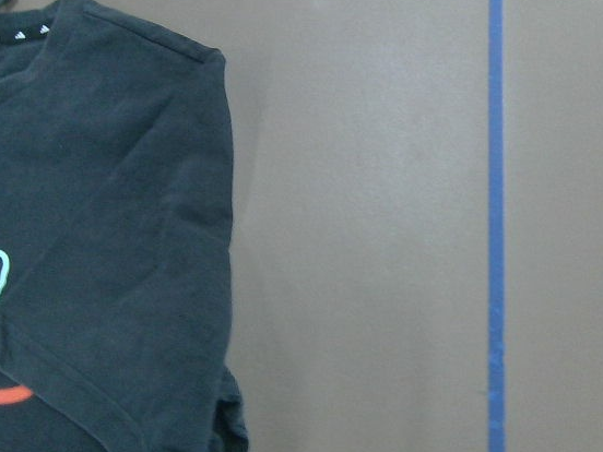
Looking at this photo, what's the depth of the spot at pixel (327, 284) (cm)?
Approx. 32.5 centimetres

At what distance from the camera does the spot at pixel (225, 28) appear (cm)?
Approx. 38.3 centimetres

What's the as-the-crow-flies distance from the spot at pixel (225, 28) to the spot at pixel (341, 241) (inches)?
Approx. 7.4 inches

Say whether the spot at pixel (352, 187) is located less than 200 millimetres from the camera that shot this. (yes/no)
No

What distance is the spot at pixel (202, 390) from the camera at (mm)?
Approx. 271 millimetres

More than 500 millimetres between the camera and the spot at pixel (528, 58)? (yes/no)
No

